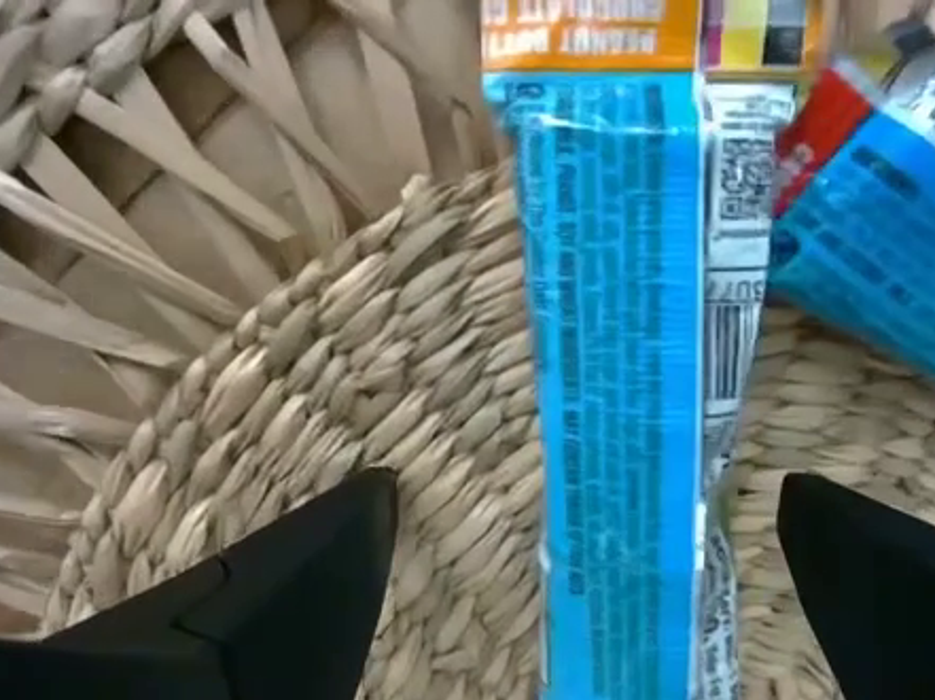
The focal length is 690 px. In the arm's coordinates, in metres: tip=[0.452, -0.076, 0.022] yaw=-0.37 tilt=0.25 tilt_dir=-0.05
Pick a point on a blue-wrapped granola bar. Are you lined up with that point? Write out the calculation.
Blue-wrapped granola bar: at (620, 427)
Going straight down, the gripper lands at: (603, 507)
Error right in the picture ≈ 0.001 m
Error up in the picture ≈ 0.014 m
Picture right, in the arm's axes = (cos(yaw), sin(yaw)) = (cos(-0.37), sin(-0.37)) = (0.932, -0.362)
Picture up, in the arm's axes = (-sin(yaw), cos(yaw)) = (0.362, 0.932)
Move = error right × picture right + error up × picture up = 0.001 × (0.932, -0.362) + 0.014 × (0.362, 0.932) = (0.006, 0.013) m
Target = tip + move = (0.452, -0.076) + (0.006, 0.013) = (0.458, -0.063) m
Length of the move = √(0.006² + 0.013²) = 0.014 m
Lined up (within 0.02 m)? 0.014 < 0.02, so yes
